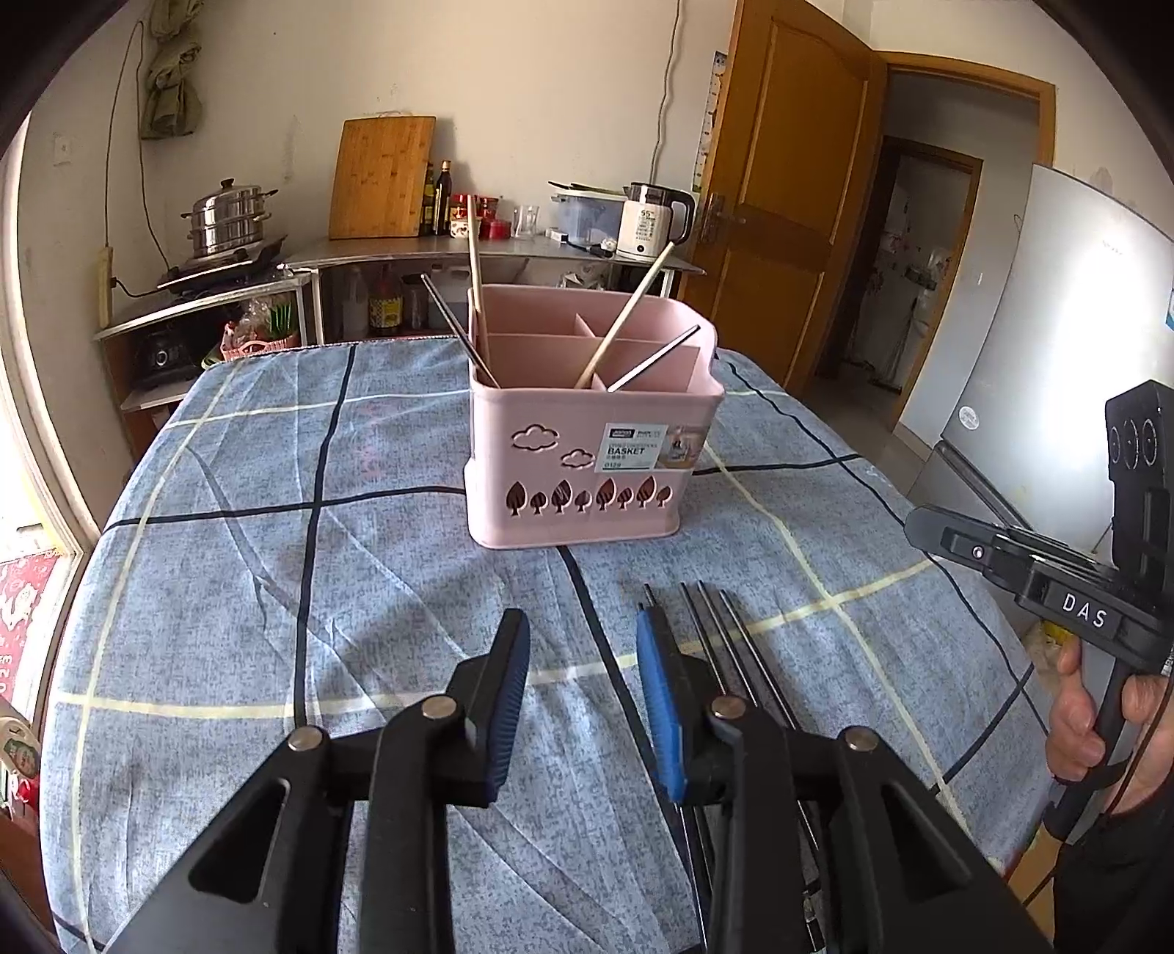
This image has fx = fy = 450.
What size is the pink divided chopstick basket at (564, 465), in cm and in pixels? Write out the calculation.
True size ≈ 17.2 cm
Opposite edges: (589, 541), (601, 291)
Size in pixels = √((601 - 589)² + (541 - 291)²) = 250 px
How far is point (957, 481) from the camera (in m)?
0.777
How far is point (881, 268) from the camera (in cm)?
259.7
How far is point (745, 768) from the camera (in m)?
0.062
